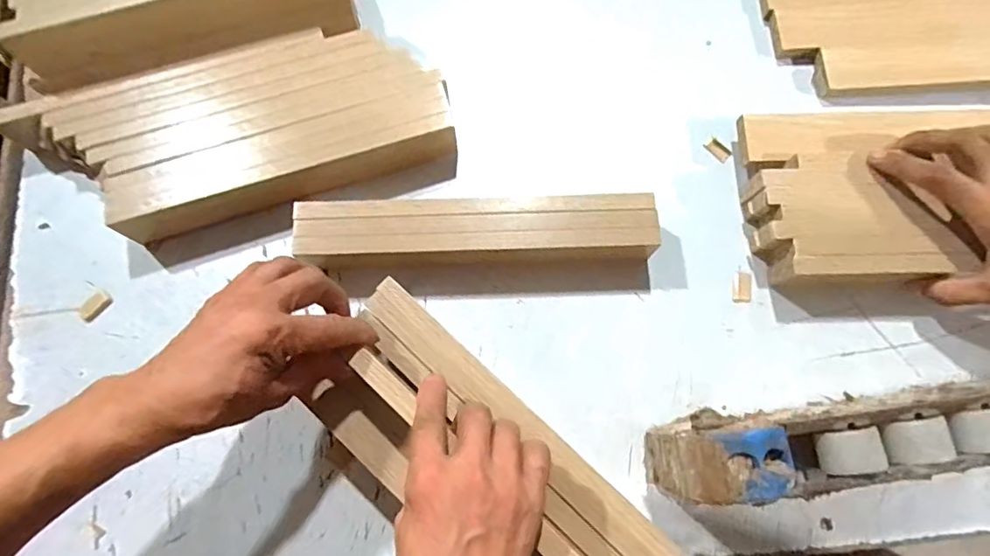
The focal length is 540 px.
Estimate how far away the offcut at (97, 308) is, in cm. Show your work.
Endpoints: (80, 318), (108, 293)
Physical span ≈ 3.3 cm
Span in pixels = sqrt((108 - 80)^2 + (318 - 293)^2) = 38 px
Depth = focal length * physical span / span in pixels = 540 * 3.3 / 38 = 46.9 cm
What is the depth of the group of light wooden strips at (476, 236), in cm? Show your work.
Endpoints: (291, 236), (660, 227)
Physical span ≈ 31.7 cm
Span in pixels = sqrt((660 - 291)^2 + (236 - 227)^2) = 369 px
Depth = focal length * physical span / span in pixels = 540 * 31.7 / 369 = 46.4 cm
